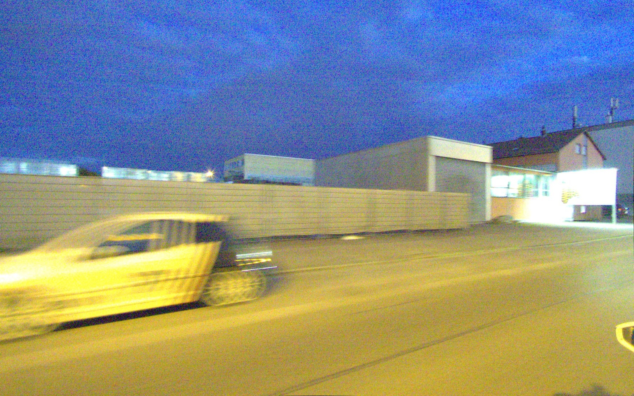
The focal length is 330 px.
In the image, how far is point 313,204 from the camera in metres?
13.1

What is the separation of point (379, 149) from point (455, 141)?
216 inches

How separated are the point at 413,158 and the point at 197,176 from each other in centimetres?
3905

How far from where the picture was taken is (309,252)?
32.3 feet

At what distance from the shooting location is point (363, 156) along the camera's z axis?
26912 millimetres

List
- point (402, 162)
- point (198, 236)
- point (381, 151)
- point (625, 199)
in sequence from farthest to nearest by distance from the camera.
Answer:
1. point (625, 199)
2. point (381, 151)
3. point (402, 162)
4. point (198, 236)

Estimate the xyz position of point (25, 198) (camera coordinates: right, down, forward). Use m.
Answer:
(-7.72, -0.06, 8.53)

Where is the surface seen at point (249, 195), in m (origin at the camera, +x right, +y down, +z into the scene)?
(-2.51, -0.17, 11.71)

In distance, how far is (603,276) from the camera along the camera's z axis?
709cm

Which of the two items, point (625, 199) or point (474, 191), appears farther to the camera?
point (625, 199)

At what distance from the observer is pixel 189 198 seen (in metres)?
10.7

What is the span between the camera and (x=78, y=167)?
45.8 m

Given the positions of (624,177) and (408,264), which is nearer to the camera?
(408,264)

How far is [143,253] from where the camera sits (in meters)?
4.33

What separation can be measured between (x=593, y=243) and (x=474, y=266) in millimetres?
10433

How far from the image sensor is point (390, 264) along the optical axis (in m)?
8.88

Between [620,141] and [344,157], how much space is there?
45.5 metres

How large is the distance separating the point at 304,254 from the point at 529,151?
43.1 meters

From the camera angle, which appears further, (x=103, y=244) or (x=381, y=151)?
(x=381, y=151)

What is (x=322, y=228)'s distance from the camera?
526 inches

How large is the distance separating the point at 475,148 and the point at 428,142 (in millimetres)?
4986

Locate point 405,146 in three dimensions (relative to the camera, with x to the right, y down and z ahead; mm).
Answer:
(6056, -3630, 22851)

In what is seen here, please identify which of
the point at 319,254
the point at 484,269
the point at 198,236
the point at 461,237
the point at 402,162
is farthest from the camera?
the point at 402,162
